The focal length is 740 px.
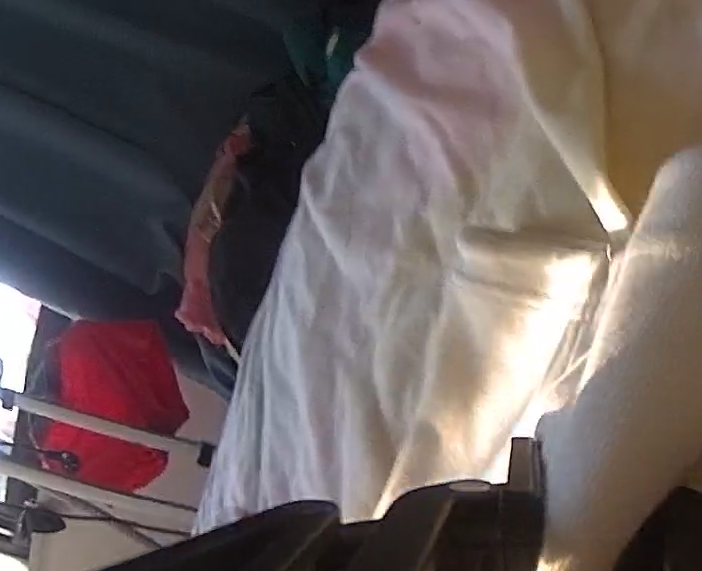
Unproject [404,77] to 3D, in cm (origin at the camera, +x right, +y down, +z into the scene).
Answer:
(3.2, -13.7, 48.0)

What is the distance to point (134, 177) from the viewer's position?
5.271ft

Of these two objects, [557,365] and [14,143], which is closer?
[557,365]

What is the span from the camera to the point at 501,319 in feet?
0.99

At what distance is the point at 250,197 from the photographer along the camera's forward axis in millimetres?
1163

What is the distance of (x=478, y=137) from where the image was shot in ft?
1.21

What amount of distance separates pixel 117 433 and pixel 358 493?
113.0cm

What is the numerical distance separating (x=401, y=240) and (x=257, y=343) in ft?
0.89

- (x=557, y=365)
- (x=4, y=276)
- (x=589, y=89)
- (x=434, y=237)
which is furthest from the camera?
(x=4, y=276)

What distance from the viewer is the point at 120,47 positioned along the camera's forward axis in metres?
1.58

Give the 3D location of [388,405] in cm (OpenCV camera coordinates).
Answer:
(1.8, 6.1, 37.7)

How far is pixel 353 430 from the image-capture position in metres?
0.40

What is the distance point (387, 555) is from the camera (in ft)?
0.26

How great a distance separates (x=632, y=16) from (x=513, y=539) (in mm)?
252

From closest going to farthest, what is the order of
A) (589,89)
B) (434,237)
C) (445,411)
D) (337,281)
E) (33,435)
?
1. (589,89)
2. (445,411)
3. (434,237)
4. (337,281)
5. (33,435)

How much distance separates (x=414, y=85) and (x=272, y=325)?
24.3 cm

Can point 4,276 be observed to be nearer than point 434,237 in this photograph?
No

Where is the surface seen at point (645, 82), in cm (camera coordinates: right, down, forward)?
(11.0, -7.8, 25.9)

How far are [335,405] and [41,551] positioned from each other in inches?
67.40

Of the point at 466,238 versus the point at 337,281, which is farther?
the point at 337,281

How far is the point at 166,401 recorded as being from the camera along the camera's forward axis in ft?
4.75

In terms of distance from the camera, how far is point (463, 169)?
37.5 cm
